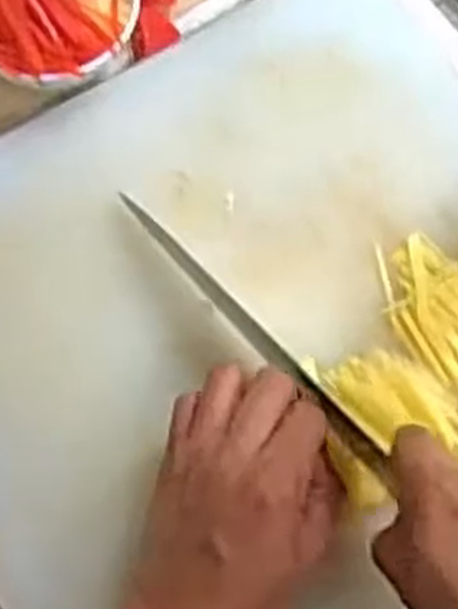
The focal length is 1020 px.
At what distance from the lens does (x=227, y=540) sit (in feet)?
1.505

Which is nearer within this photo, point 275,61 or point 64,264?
point 64,264

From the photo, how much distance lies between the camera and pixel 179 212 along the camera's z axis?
59.5 centimetres

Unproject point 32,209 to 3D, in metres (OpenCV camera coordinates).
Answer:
(-0.113, -0.054, 0.585)

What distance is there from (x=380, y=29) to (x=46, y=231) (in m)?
0.246

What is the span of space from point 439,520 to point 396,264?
0.642 ft

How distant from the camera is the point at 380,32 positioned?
0.647 metres

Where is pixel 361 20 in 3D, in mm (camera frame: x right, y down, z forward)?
(83, -178, 652)

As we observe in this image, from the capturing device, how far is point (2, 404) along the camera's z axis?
54.8 cm

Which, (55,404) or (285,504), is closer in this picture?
(285,504)

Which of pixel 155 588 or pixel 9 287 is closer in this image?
pixel 155 588

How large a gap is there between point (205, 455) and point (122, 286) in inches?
5.23

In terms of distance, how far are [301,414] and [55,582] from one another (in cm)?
15.6

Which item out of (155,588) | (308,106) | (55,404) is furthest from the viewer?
(308,106)

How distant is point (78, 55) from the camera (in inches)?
23.36

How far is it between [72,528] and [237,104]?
0.893ft

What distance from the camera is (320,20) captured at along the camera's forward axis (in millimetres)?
654

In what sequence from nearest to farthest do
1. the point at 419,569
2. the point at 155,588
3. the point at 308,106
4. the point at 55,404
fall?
the point at 419,569 < the point at 155,588 < the point at 55,404 < the point at 308,106

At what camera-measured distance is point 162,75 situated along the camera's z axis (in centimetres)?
63.1

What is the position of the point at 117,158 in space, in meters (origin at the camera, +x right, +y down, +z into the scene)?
(-0.065, -0.086, 0.600)

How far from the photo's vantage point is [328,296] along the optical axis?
0.587 meters

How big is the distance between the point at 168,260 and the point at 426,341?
0.500ft

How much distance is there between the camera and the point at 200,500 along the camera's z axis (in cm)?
48.1
